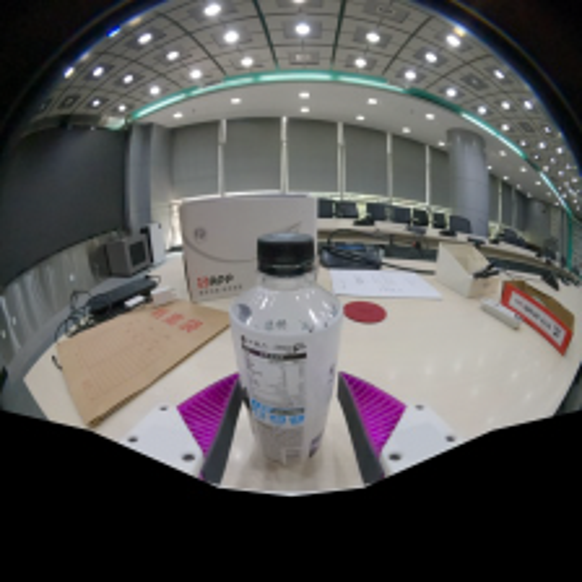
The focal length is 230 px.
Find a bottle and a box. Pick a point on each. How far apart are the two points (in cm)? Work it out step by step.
Bottle: pixel (287, 328), depth ≈ 10.7 cm
Box: pixel (219, 235), depth ≈ 44.7 cm
Offset in the image plane ≈ 19.9 cm
Depth offset = 44.7 − 10.7 = 34.0 cm
Distance = √(offset in the image plane² + depth offset²) = √(19.9² + 34.0²) = 39.4 cm
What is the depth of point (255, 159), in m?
4.479
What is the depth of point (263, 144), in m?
4.359
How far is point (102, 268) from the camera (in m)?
2.874
